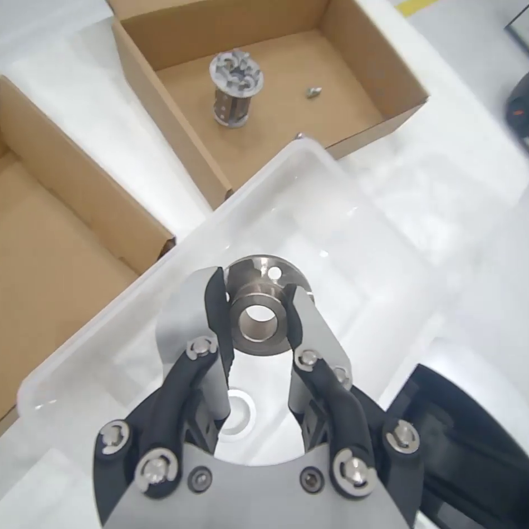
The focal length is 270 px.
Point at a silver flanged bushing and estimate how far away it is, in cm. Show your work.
Location: (237, 77)
Edges: (215, 90), (262, 86)
Size in pixels = sqrt((262 - 215)^2 + (90 - 86)^2) = 47 px
Physical size: about 5.1 cm
Depth = focal length * physical size / size in pixels = 270 * 5.1 / 47 = 29.3 cm
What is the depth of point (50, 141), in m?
0.217
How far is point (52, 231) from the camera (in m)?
0.261
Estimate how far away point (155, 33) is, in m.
0.265
